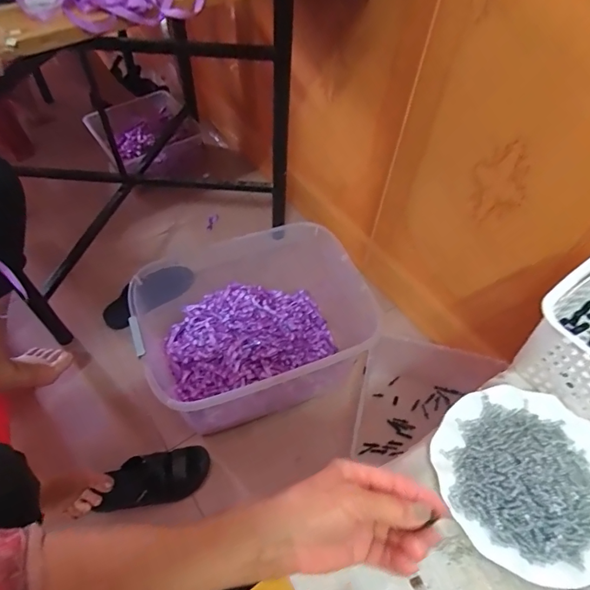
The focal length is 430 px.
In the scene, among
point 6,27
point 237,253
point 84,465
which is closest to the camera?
point 6,27

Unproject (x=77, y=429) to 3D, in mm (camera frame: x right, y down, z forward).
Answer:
(-535, 331, 1011)

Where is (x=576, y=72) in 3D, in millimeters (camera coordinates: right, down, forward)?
(370, -293, 604)

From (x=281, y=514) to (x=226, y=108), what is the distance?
1518mm

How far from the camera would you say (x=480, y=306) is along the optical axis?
0.933m

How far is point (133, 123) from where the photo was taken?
139.1 cm

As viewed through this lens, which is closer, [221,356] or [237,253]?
[221,356]

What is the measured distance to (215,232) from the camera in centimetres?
129.9

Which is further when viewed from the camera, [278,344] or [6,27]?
[278,344]

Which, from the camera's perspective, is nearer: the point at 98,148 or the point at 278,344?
the point at 278,344

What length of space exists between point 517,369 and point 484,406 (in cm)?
7.5

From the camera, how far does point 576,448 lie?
455 mm

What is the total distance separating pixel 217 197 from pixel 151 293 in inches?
14.37

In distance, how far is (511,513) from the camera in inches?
15.77

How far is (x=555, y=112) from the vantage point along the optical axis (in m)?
0.647

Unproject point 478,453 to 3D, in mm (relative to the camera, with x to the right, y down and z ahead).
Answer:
(185, 162, 438)

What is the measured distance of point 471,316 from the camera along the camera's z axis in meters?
0.979

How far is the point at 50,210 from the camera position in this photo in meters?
1.431

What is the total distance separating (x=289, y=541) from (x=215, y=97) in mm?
1488

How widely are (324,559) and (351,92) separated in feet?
2.898

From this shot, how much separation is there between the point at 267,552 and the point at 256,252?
3.133 ft

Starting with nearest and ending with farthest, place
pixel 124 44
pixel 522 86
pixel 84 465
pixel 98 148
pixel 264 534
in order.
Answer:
pixel 264 534, pixel 522 86, pixel 124 44, pixel 84 465, pixel 98 148

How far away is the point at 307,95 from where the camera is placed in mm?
1012
